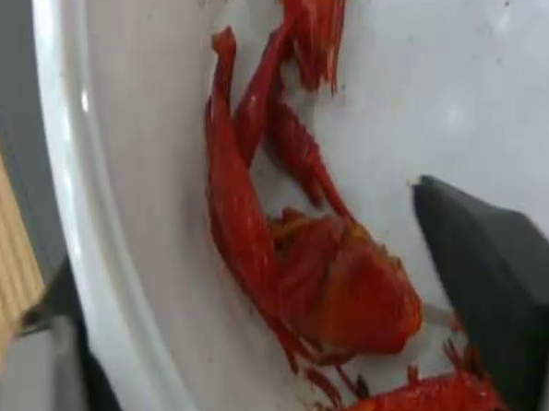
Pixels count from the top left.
[INFO] 3D dist point column 460, row 174 to the white bowl located at column 387, row 64: 4.0 cm
[INFO] nearest to cam (the white bowl located at column 387, row 64|point column 81, row 175): point column 81, row 175
[INFO] point column 498, row 6 depth from viewpoint: 17.1 cm
[INFO] point column 465, row 141 depth: 16.5 cm
[INFO] distance from camera to point column 460, row 174: 16.3 cm
[INFO] viewer distance to point column 324, row 240: 12.8 cm
